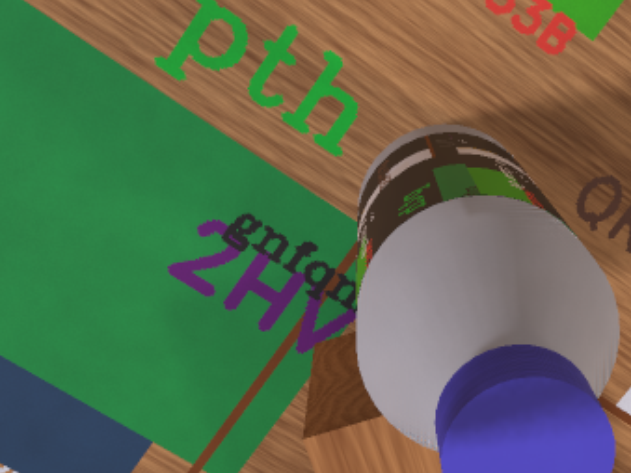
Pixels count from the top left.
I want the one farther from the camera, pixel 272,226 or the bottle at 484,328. The more distant is pixel 272,226.
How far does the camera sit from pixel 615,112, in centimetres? Roughly 28.4 centimetres.
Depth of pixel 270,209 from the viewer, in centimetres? Maybe 30.0 centimetres.
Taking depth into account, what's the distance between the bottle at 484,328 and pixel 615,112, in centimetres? Roughly 15.1 centimetres in a straight line.
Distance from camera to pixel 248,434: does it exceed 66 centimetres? nope
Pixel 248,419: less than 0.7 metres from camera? yep
